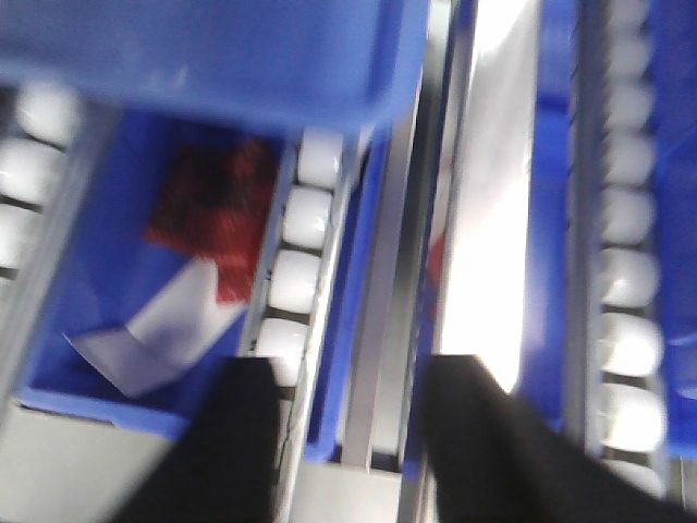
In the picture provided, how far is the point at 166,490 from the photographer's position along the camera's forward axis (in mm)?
72

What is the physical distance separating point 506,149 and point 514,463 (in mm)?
233

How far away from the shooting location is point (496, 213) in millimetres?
277

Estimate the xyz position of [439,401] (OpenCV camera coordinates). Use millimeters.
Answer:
(18, 32, 108)

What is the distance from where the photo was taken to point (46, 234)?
28.5cm

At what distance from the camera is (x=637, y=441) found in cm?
25.2

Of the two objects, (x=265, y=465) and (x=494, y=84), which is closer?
(x=265, y=465)

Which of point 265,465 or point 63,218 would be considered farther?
point 63,218

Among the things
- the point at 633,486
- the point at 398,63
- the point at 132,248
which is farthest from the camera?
the point at 132,248

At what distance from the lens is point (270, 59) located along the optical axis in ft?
0.812

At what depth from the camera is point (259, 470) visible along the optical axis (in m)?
0.081

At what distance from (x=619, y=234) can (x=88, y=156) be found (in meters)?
0.290

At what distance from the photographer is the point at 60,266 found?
30.3 cm

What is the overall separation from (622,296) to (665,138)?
99mm

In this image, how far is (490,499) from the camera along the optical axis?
0.083 m

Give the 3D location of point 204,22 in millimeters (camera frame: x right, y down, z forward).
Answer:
(-66, -102, 250)

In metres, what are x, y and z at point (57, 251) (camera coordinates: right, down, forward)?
(-0.156, 0.004, 0.291)

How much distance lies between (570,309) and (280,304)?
0.484ft

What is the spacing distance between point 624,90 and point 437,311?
0.585ft

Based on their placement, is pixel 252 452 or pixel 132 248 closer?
pixel 252 452

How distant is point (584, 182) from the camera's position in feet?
0.968

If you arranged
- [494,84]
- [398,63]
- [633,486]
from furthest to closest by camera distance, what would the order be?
1. [494,84]
2. [398,63]
3. [633,486]

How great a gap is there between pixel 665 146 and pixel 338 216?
186mm
